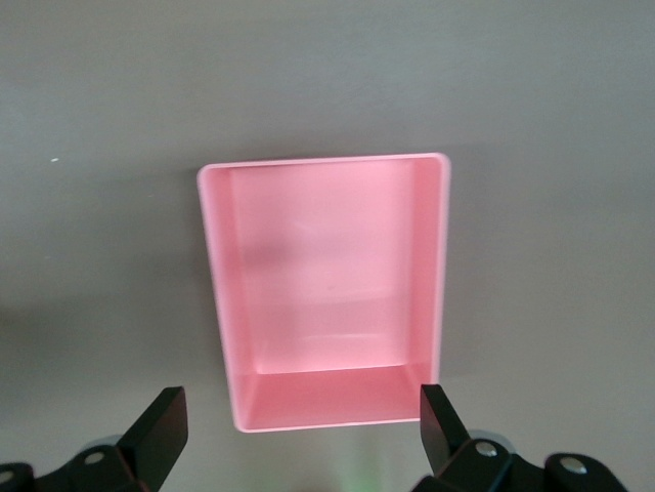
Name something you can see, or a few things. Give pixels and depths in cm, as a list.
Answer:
- pink bin [325, 174]: 47.7 cm

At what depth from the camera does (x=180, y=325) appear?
0.54m

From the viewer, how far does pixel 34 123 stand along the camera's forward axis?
442 millimetres

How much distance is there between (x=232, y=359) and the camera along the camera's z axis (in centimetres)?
46.2

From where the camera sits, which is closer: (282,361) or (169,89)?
(169,89)

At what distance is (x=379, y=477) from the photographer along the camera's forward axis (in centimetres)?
64.4

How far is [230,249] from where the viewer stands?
46.7 centimetres

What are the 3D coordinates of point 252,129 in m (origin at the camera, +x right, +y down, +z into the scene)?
(-0.089, -0.136, 0.456)

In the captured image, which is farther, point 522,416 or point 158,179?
point 522,416

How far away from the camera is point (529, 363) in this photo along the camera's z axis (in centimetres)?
58.3

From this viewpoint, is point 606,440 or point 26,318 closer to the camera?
point 26,318

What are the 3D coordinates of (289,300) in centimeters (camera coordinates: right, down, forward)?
(-5.4, 7.1, 53.1)

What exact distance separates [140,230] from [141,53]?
0.20 m

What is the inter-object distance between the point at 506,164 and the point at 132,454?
19.23 inches

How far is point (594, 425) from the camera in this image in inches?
24.83

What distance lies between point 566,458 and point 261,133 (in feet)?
1.40

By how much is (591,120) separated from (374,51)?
0.902 ft

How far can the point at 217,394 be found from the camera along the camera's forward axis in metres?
0.57
